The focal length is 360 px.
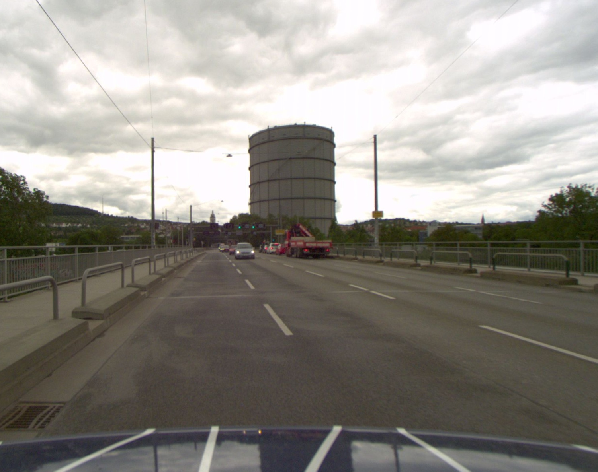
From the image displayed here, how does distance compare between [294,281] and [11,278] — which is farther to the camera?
[294,281]

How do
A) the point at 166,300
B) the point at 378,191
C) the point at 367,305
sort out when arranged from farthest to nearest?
the point at 378,191, the point at 166,300, the point at 367,305

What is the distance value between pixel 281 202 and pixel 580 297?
6959cm

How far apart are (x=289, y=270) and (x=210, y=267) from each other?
6801mm

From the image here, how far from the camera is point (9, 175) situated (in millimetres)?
62017

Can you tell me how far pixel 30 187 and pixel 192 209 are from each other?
3548cm

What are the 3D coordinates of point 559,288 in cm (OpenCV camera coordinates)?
(763, 167, 1333)

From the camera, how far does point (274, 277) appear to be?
51.4ft

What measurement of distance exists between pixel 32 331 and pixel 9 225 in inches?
3274

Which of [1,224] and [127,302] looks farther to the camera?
[1,224]

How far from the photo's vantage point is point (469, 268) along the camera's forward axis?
2050cm

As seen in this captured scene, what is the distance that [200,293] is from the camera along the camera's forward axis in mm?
11413

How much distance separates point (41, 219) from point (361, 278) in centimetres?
7627

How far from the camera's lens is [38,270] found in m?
8.76

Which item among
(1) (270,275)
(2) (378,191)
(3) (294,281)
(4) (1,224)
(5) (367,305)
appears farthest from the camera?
(4) (1,224)

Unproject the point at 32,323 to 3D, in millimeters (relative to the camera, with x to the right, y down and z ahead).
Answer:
(-5128, 1682, 5970)

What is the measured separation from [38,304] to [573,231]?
102419 millimetres

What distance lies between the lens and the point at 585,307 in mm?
10131

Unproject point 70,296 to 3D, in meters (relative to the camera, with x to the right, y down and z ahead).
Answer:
(-6.56, 1.73, 9.15)

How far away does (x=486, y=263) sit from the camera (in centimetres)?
2094

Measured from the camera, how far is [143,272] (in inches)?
681

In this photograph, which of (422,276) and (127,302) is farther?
(422,276)

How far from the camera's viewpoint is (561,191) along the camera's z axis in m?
90.1
